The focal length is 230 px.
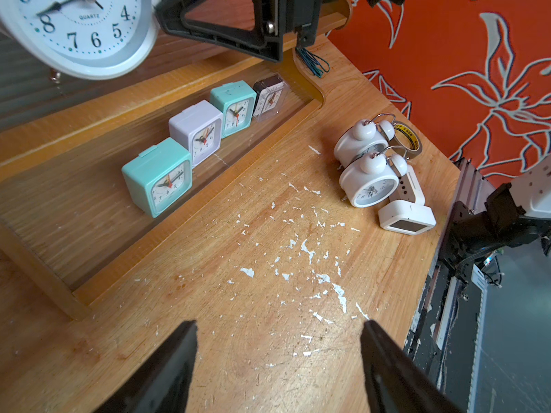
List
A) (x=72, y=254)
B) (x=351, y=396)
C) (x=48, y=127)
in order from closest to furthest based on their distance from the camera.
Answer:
(x=48, y=127), (x=72, y=254), (x=351, y=396)

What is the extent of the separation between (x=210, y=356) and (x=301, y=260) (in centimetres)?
15.6

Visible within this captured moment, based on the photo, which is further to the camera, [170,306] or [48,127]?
[170,306]

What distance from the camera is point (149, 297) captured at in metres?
0.245

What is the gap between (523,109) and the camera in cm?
56.4

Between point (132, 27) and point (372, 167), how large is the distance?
308mm

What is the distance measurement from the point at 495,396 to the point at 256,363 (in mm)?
389

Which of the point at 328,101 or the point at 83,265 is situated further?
the point at 328,101

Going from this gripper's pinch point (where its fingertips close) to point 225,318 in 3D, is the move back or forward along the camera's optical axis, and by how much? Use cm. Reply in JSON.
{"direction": "forward", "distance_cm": 16.7}

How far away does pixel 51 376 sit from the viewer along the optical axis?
197 millimetres

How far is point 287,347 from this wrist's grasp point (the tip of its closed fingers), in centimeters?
20.9

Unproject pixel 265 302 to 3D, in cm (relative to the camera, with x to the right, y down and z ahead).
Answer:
(-1.2, 11.0, 28.8)

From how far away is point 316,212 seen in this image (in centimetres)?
37.8

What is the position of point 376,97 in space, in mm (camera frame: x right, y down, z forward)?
(280, -284, 633)

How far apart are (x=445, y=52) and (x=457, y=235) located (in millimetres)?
454

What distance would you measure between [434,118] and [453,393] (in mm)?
648

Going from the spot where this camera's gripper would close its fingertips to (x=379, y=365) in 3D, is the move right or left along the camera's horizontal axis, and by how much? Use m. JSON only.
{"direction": "right", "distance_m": 0.038}

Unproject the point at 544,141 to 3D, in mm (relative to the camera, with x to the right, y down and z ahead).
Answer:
(674, -153, 571)

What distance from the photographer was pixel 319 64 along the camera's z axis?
0.566 meters

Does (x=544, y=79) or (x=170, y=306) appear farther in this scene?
(x=544, y=79)

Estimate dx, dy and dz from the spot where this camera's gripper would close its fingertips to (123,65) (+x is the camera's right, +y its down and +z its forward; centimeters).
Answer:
(-10.8, -14.2, 6.5)

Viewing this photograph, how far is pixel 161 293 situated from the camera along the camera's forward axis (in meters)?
0.251

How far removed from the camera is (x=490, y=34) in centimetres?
53.0

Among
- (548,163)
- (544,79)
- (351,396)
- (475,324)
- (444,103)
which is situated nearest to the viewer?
(351,396)

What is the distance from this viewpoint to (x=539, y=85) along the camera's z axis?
1.733 ft

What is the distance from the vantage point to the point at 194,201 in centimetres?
28.3

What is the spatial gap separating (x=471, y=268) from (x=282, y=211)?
413 mm
